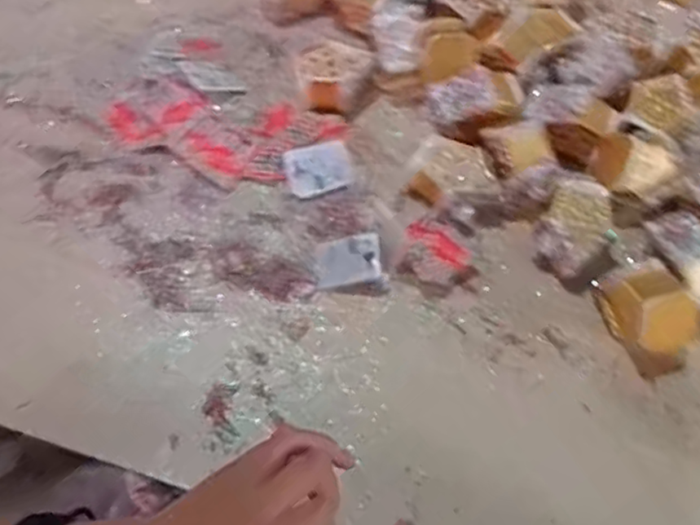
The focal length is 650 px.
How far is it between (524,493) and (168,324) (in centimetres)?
32.9

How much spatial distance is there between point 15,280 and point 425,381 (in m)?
0.383

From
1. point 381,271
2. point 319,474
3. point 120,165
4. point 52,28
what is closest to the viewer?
point 319,474

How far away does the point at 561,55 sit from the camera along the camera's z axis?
2.089 ft

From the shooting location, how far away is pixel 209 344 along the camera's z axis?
566 millimetres

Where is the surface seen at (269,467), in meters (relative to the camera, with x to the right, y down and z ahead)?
(-0.044, 0.113, 0.359)

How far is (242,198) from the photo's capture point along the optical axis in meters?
0.620

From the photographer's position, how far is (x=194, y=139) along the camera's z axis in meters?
0.638

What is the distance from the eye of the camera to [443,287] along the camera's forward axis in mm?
584

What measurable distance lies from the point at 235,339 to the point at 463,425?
0.206m

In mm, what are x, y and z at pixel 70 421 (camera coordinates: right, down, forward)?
(-232, 131, 541)

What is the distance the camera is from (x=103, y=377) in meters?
0.554

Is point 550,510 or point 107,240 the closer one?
point 550,510

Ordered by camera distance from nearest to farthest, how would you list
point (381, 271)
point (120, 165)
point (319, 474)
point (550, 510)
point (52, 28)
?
point (319, 474) → point (550, 510) → point (381, 271) → point (120, 165) → point (52, 28)

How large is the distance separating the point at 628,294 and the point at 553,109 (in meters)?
0.182

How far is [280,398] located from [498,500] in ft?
0.634

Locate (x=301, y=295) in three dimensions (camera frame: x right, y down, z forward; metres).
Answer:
(-0.044, 0.030, 0.583)

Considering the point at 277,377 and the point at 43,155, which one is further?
the point at 43,155

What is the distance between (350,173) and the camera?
2.061ft

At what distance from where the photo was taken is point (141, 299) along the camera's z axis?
58.2 cm

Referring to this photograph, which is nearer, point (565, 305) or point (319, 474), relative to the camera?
point (319, 474)

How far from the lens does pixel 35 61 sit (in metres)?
0.700

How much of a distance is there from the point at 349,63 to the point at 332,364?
291 millimetres
